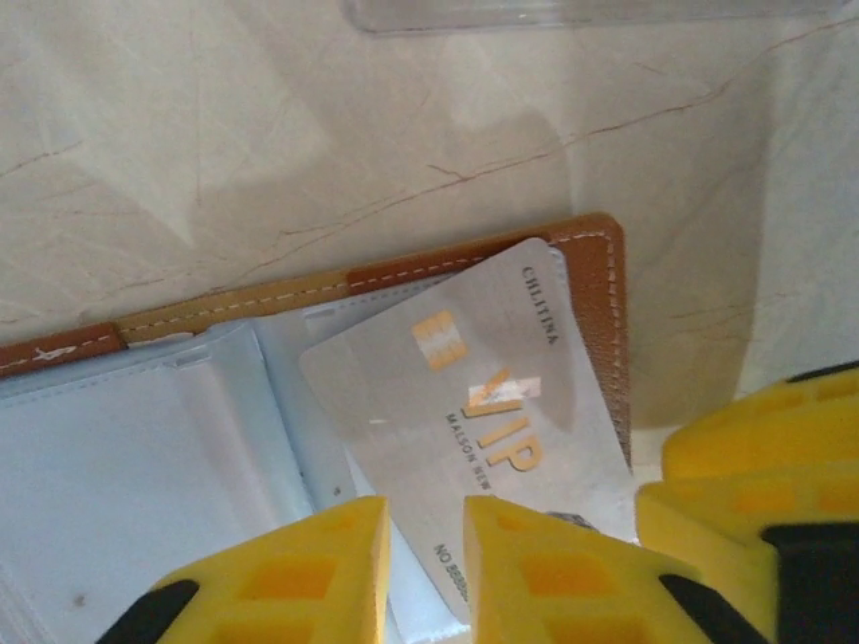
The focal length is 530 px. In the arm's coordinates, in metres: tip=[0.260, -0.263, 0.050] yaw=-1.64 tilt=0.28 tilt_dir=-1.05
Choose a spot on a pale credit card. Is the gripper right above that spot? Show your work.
Pale credit card: pixel (458, 395)
Spot straight below the gripper: (400, 455)
Offset right in the image ≈ 0.013 m
Offset up in the image ≈ 0.014 m
Image right, in the arm's axes = (cos(yaw), sin(yaw)) = (cos(-1.64), sin(-1.64)) = (-0.069, -0.998)
Image up, in the arm's axes = (-sin(yaw), cos(yaw)) = (0.998, -0.069)
Move = offset right × image right + offset up × image up = 0.013 × (-0.069, -0.998) + 0.014 × (0.998, -0.069) = (0.013, -0.014) m
New position = tip + move = (0.260, -0.263) + (0.013, -0.014) = (0.273, -0.277) m
Length of the move = √(0.013² + (-0.014)²) = 0.019 m
Lined up (within 0.02 m)? 0.019 < 0.02, so yes
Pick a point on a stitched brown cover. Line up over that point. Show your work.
Stitched brown cover: pixel (588, 240)
Spot straight below the gripper: (400, 455)
Offset right in the image ≈ 0.042 m
Offset up in the image ≈ 0.045 m
Image right, in the arm's axes = (cos(yaw), sin(yaw)) = (cos(-1.64), sin(-1.64)) = (-0.069, -0.998)
Image up, in the arm's axes = (-sin(yaw), cos(yaw)) = (0.998, -0.069)
Move = offset right × image right + offset up × image up = 0.042 × (-0.069, -0.998) + 0.045 × (0.998, -0.069) = (0.042, -0.045) m
New position = tip + move = (0.260, -0.263) + (0.042, -0.045) = (0.302, -0.308) m
Length of the move = √(0.042² + (-0.045)²) = 0.062 m
Lined up already (within 0.02 m)? 0.062 ≥ 0.02, so no
